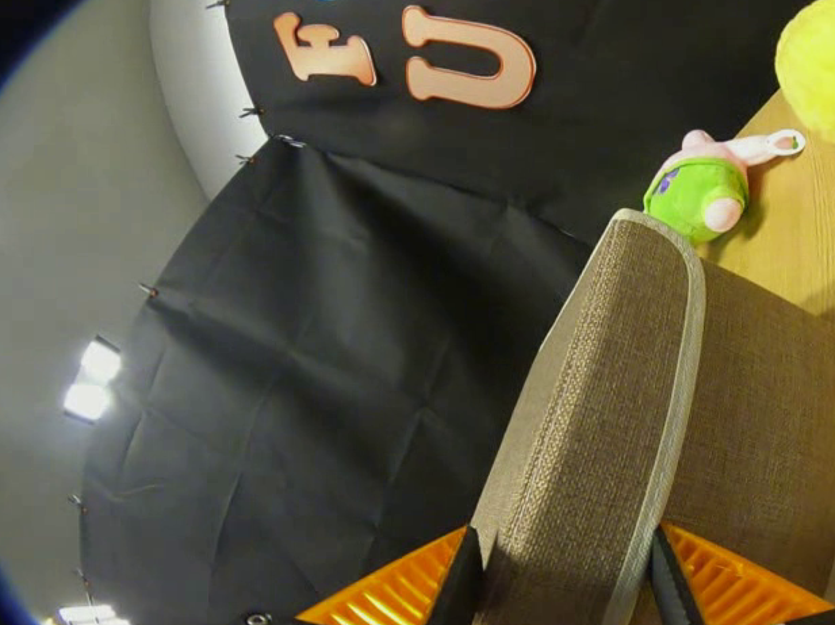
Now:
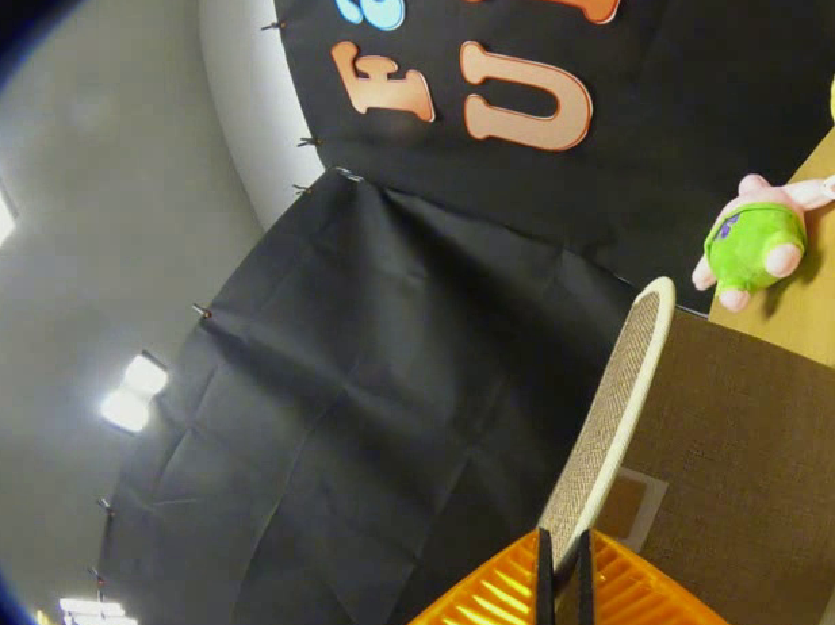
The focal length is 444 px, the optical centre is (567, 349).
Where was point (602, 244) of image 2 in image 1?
[548, 199]
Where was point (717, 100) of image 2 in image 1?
[663, 58]
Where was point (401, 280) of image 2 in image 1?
[344, 245]
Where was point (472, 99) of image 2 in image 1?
[414, 61]
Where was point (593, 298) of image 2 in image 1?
[539, 253]
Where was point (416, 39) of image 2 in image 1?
[358, 7]
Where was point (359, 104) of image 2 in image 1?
[300, 72]
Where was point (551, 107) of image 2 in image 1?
[494, 67]
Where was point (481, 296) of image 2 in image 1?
[424, 257]
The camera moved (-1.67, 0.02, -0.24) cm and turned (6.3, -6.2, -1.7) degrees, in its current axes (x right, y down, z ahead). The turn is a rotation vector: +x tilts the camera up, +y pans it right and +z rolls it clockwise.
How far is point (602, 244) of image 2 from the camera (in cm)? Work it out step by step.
Same point in image 1: (548, 199)
Lens distortion: too large to triangulate
Depth ≈ 114.7 cm
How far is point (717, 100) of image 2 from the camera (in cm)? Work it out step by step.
Same point in image 1: (663, 58)
Lens distortion: too large to triangulate
Depth ≈ 62.2 cm
